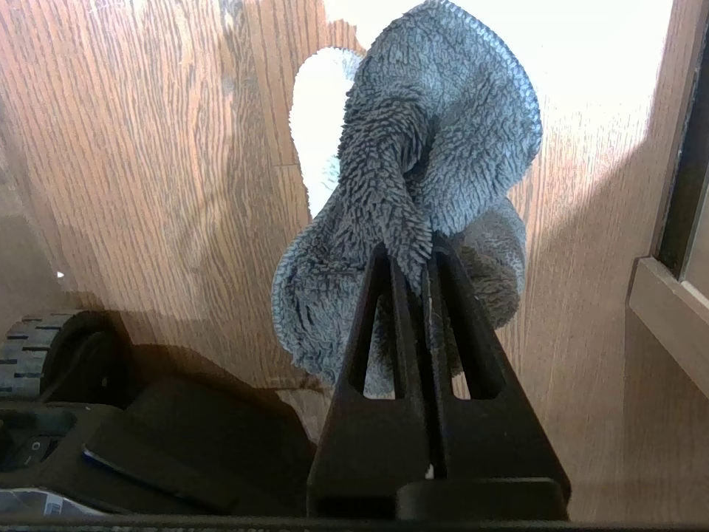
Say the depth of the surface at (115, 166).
Somewhere near 451 mm.
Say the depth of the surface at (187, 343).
Somewhere near 543 mm.
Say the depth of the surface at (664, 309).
Somewhere near 432 mm.
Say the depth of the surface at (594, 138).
Somewhere near 428 mm.
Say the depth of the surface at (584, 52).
Somewhere near 396 mm.
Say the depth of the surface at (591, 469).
Somewhere near 635 mm.
